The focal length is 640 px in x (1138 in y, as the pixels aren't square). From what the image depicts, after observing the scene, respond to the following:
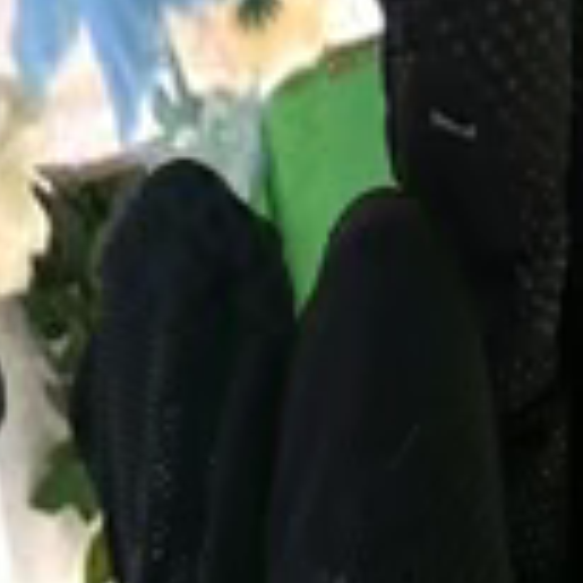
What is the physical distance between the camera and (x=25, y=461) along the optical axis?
9.785 ft

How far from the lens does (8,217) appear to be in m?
0.218

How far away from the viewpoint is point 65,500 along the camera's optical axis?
3.083 metres

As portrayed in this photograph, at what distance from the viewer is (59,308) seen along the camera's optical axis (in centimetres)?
298.8

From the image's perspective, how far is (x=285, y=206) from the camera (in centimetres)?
137.7

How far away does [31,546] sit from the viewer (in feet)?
9.704

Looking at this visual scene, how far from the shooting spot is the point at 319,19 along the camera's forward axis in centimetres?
17.8

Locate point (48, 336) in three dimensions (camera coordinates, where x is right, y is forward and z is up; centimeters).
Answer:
(-101.5, 302.1, -10.3)

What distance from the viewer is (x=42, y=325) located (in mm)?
3018

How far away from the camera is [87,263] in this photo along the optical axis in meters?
2.928
